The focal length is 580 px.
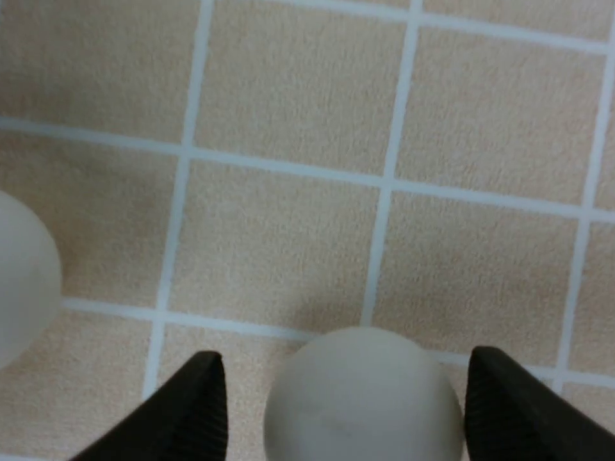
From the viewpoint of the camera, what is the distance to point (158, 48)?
13.5 cm

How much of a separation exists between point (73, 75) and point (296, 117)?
0.051 meters

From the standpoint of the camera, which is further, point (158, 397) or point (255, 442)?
point (255, 442)

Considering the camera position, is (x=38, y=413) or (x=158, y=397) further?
(x=38, y=413)

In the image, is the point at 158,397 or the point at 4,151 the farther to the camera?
the point at 4,151

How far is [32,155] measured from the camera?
136mm

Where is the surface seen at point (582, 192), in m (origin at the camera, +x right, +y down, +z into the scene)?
(0.064, -0.009, 0.135)

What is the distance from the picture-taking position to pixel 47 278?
11.4 centimetres

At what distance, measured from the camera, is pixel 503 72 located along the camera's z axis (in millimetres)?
134

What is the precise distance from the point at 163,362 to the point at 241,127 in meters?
0.058

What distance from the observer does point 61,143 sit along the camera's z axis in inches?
5.33

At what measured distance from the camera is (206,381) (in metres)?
0.101

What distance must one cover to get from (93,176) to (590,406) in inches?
5.05

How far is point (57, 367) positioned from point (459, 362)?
0.307 feet

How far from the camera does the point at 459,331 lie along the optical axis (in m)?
0.136

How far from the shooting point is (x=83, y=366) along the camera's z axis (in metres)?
0.137

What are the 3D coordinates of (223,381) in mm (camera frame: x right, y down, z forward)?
(-16, 29, 111)

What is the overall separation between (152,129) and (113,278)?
0.036 meters

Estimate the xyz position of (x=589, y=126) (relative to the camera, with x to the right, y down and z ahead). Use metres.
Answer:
(0.066, -0.024, 0.134)

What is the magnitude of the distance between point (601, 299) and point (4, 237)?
0.420ft

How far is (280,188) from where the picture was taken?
0.135 m
